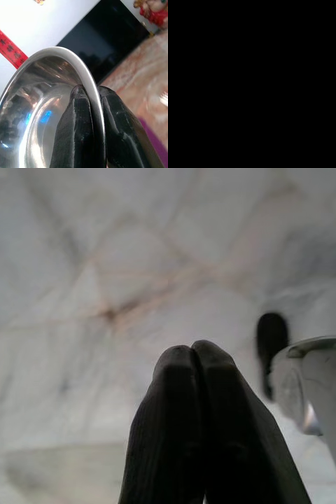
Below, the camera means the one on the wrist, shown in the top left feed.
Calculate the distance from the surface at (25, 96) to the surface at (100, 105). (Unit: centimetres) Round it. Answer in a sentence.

Measured in 3D, the distance from the surface at (25, 96) to the surface at (100, 105) is 13 centimetres.

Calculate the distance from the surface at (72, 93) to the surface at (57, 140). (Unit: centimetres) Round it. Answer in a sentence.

Measured in 3D, the distance from the surface at (72, 93) to the surface at (57, 140) is 3 centimetres.

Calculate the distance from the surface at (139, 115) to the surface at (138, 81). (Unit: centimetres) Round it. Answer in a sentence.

Measured in 3D, the distance from the surface at (139, 115) to the surface at (138, 81) is 24 centimetres.

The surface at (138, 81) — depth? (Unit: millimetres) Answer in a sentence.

From where the picture was taken, the surface at (138, 81) is about 623 millimetres away.

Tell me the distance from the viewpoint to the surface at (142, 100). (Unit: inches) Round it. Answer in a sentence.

The distance from the camera to the surface at (142, 100) is 18 inches.

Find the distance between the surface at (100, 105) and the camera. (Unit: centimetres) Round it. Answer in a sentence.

From where the picture was taken, the surface at (100, 105) is about 7 centimetres away.

